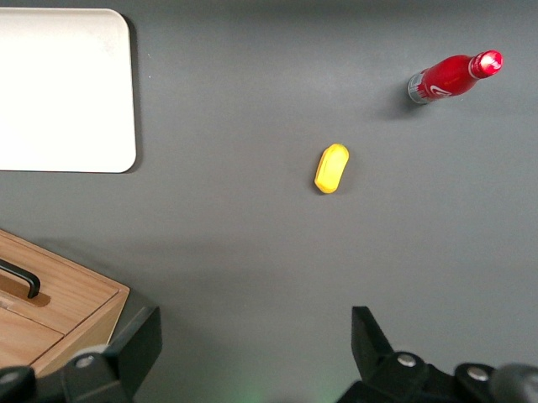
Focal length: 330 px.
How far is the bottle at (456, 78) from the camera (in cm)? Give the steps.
True size ≈ 4.8 cm
Edges: (447, 59), (463, 91)
Size in the image = sqrt((463 - 447)^2 + (91 - 59)^2) = 36 px
Distance from the camera = focal length * true size / size in the image = 330 * 4.8 / 36 = 44.0 cm
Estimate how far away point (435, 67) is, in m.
0.446
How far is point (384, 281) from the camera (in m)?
0.599
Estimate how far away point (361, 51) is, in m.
0.528
